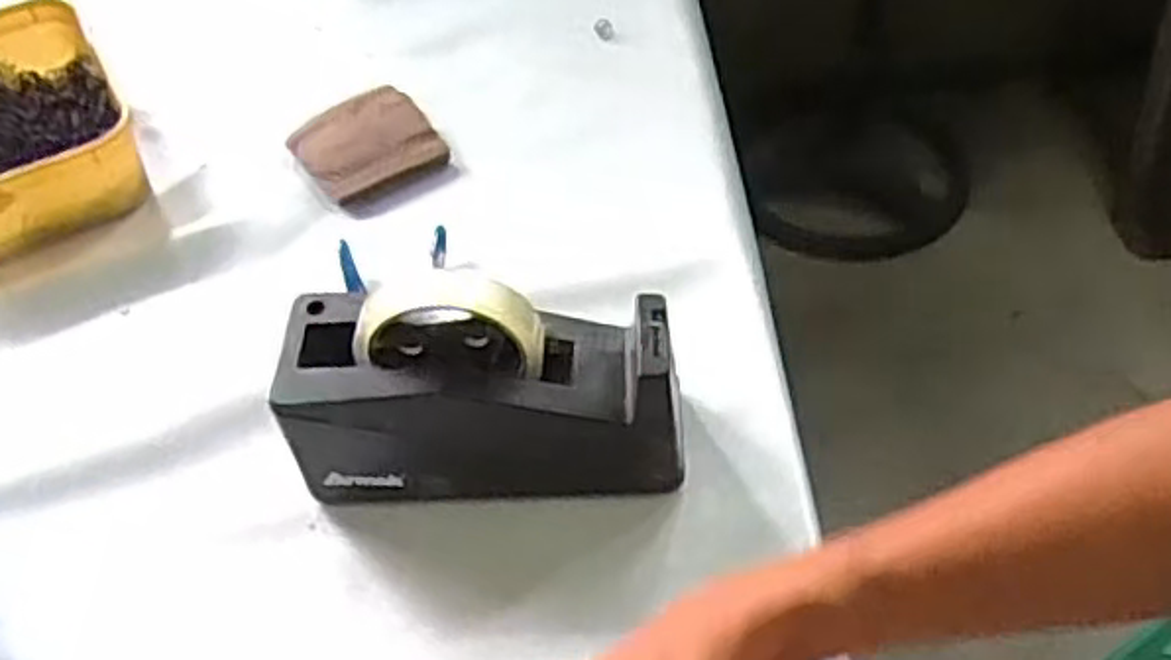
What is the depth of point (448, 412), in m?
0.55
